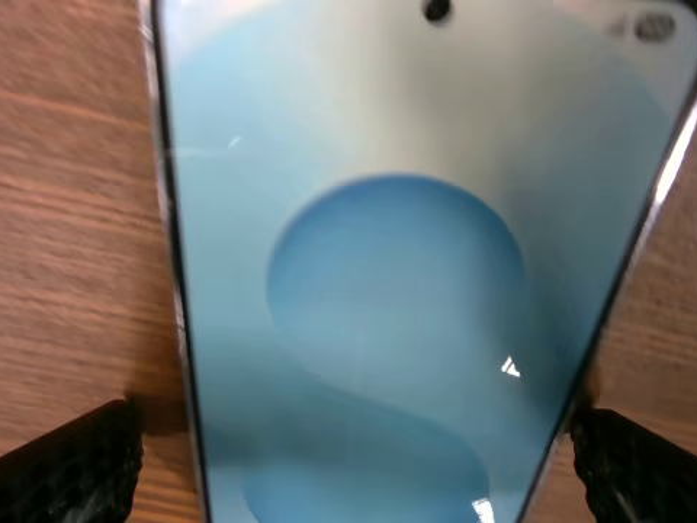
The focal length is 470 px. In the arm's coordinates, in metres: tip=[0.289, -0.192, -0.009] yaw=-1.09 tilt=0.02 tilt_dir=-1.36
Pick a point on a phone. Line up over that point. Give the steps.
Phone: pixel (420, 147)
Going straight down, the gripper lands at: (363, 425)
Gap right in the image ≈ 0.008 m
Gap up in the image ≈ 0.057 m
Image right, in the arm's axes = (cos(yaw), sin(yaw)) = (cos(-1.09), sin(-1.09)) = (0.462, -0.887)
Image up, in the arm's axes = (-sin(yaw), cos(yaw)) = (0.887, 0.462)
Move = gap right × image right + gap up × image up = 0.008 × (0.462, -0.887) + 0.057 × (0.887, 0.462) = (0.054, 0.019) m
Goal = tip + move = (0.289, -0.192) + (0.054, 0.019) = (0.343, -0.173) m
Length of the move = √(0.054² + 0.019²) = 0.057 m
Lined up before moving (within 0.02 m)? 0.057 ≥ 0.02, so no
